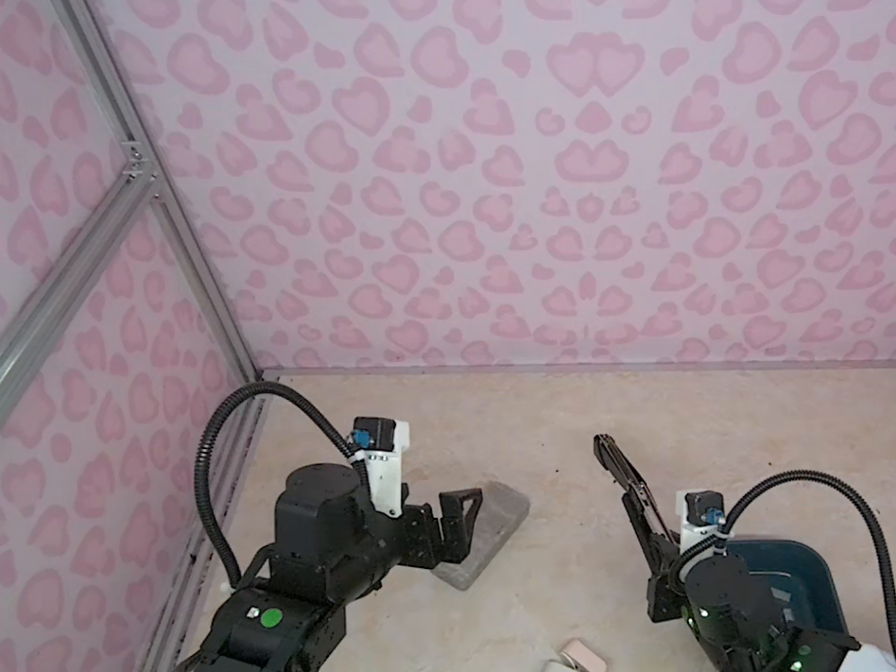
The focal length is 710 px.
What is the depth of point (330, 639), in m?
0.54
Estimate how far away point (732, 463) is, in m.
1.11
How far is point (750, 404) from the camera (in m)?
1.19
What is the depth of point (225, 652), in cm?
50.4
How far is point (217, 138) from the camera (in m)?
0.95
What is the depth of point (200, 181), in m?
0.99
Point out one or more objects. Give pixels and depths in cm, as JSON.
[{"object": "pink mini stapler", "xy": [581, 656], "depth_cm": 87.7}]
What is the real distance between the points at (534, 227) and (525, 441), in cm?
33.4
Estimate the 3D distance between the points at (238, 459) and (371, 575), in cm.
63.7
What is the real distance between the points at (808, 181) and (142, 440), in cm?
100.4
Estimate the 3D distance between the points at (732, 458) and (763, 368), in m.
0.23
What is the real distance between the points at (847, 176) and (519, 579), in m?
0.74
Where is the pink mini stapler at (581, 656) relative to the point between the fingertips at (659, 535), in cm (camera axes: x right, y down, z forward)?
-8.8, 15.8, 5.5
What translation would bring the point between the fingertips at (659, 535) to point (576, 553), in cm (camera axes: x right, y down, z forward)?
-9.0, 5.2, 18.2
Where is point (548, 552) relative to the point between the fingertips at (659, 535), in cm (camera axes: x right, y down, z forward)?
-12.9, 5.2, 18.7
